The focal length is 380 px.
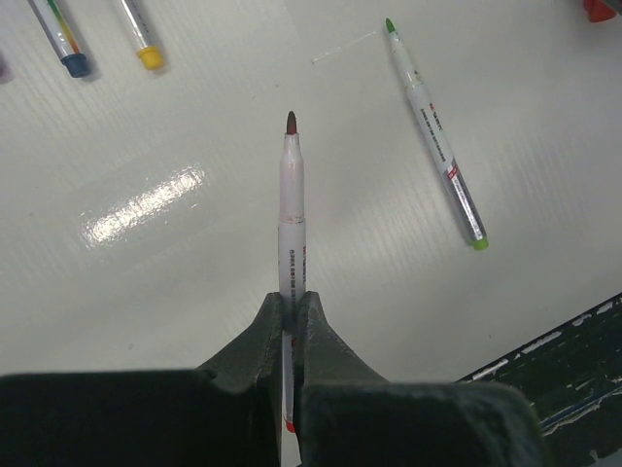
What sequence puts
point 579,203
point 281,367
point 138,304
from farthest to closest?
point 579,203 > point 138,304 > point 281,367

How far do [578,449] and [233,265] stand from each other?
0.905 ft

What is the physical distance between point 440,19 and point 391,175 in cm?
8.3

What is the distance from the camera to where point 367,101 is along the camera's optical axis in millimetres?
199

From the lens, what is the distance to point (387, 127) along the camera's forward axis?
0.20m

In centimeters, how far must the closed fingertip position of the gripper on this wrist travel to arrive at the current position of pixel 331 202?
7.6

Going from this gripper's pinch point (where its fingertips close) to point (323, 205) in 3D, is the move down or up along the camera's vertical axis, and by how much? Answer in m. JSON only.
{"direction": "up", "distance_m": 0.042}

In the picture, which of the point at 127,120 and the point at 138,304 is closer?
the point at 127,120

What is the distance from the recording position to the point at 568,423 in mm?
261

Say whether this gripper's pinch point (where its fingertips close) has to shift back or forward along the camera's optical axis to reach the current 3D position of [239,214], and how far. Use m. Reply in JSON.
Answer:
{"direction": "forward", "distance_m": 0.056}

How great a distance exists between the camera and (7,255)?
19.4 centimetres

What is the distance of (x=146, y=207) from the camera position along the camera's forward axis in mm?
197

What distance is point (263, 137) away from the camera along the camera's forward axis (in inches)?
7.75

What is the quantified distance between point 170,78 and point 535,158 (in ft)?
0.67

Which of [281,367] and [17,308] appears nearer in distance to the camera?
[281,367]

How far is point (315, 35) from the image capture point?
0.619 ft

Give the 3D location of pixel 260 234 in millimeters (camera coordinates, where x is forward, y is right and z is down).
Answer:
(208, -30, -1)

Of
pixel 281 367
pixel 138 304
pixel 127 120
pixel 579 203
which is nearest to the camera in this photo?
pixel 281 367

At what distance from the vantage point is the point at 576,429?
0.864 ft

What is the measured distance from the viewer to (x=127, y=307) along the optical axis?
0.21 meters

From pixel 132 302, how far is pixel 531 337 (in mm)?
248

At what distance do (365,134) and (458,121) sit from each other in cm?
5.3

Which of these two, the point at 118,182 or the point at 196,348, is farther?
the point at 196,348

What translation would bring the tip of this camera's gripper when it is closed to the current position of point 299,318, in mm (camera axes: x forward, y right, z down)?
(-33, 3, 0)

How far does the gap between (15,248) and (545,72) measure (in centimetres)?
30.0

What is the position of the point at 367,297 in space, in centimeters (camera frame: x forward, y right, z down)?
(22.4, 3.1, 3.6)

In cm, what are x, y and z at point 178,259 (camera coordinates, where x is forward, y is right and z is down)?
(20.5, -7.5, 1.2)
